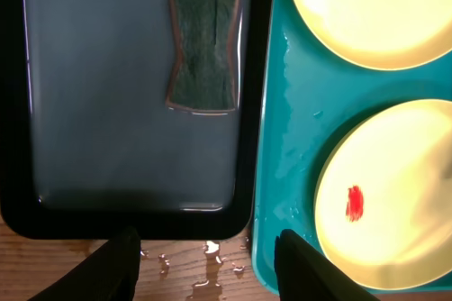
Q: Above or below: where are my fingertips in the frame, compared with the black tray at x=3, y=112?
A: below
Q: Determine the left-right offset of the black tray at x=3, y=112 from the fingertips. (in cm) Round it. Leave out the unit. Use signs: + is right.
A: -14
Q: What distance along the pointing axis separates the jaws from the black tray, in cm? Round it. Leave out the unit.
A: 12
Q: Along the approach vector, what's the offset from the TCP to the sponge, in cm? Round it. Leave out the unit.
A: 15
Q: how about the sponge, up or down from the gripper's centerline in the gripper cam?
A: up
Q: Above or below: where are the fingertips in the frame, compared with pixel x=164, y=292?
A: above
